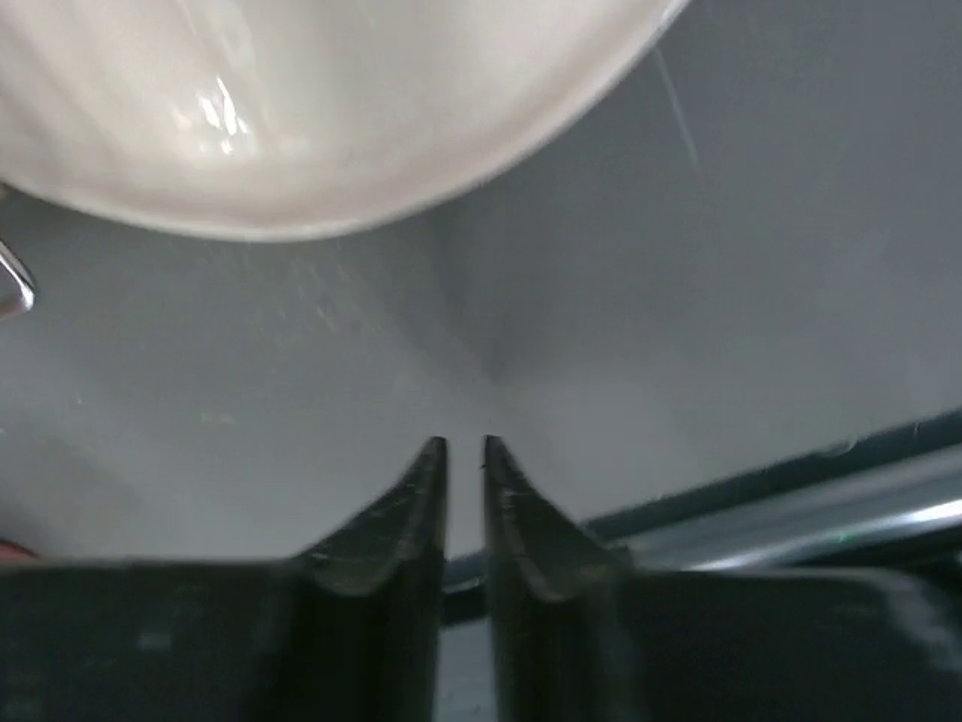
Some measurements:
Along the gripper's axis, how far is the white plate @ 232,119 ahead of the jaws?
40 mm
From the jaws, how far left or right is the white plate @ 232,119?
49 mm to the left
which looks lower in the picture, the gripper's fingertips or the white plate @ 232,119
the gripper's fingertips
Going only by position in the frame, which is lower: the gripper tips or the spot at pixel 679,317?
the gripper tips
